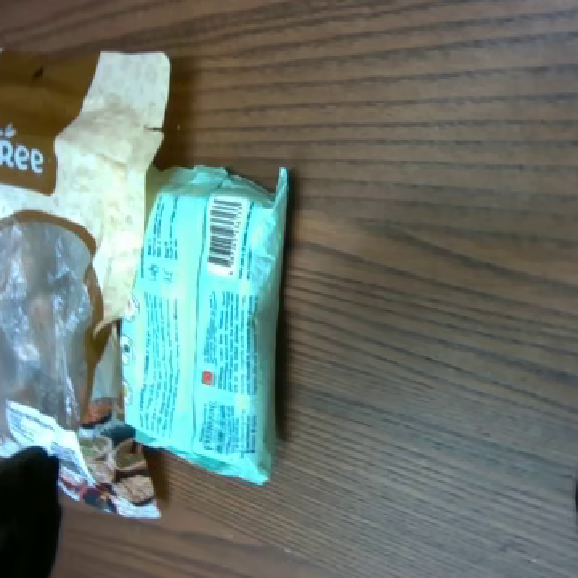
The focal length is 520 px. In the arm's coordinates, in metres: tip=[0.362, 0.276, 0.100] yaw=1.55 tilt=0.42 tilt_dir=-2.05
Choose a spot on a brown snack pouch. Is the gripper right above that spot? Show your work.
Brown snack pouch: pixel (37, 137)
Where the gripper would land: (440, 317)
Gap right in the picture ≈ -0.159 m
Gap up in the picture ≈ 0.064 m
Picture right, in the arm's axes = (cos(yaw), sin(yaw)) = (cos(1.55), sin(1.55)) = (0.021, 1.000)
Picture up, in the arm's axes = (-sin(yaw), cos(yaw)) = (-1.000, 0.021)
Move = gap right * picture right + gap up * picture up = -0.159 * (0.021, 1.000) + 0.064 * (-1.000, 0.021) = (-0.067, -0.158) m
New position = tip + move = (0.362, 0.276) + (-0.067, -0.158) = (0.295, 0.118) m
Distance to move = sqrt((-0.067)^2 + (-0.158)^2) = 0.172 m
Lined up (within 0.02 m)? 0.172 >= 0.02, so no
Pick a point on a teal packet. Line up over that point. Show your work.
Teal packet: pixel (201, 315)
Where the gripper would land: (440, 317)
Gap right in the picture ≈ -0.090 m
Gap up in the picture ≈ -0.004 m
Picture right, in the arm's axes = (cos(yaw), sin(yaw)) = (cos(1.55), sin(1.55)) = (0.021, 1.000)
Picture up, in the arm's axes = (-sin(yaw), cos(yaw)) = (-1.000, 0.021)
Move = gap right * picture right + gap up * picture up = -0.090 * (0.021, 1.000) + (-0.004) * (-1.000, 0.021) = (0.002, -0.090) m
New position = tip + move = (0.362, 0.276) + (0.002, -0.090) = (0.364, 0.186) m
Distance to move = sqrt(0.002^2 + (-0.090)^2) = 0.090 m
Lined up to begin with (within 0.02 m)? 0.090 >= 0.02, so no
